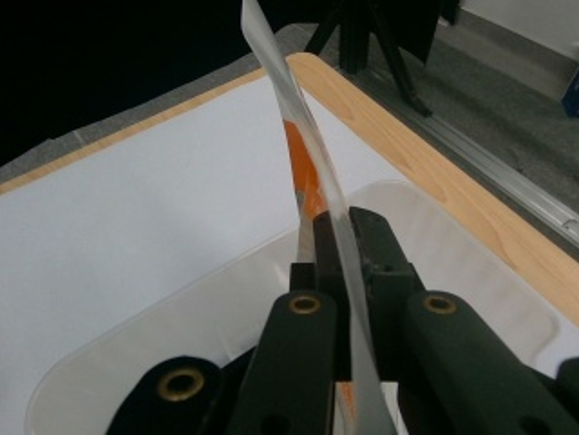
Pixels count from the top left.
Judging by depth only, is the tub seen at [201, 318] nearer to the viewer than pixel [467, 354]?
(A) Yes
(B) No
B
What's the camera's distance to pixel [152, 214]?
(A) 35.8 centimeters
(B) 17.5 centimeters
A
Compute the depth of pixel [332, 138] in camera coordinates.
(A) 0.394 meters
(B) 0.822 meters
A
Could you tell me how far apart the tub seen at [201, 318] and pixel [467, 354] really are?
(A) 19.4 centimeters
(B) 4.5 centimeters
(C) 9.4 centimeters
A
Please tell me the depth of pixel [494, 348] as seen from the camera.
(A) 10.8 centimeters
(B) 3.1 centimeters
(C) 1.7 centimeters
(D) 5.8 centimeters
D
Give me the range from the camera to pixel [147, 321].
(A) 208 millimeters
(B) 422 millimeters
A
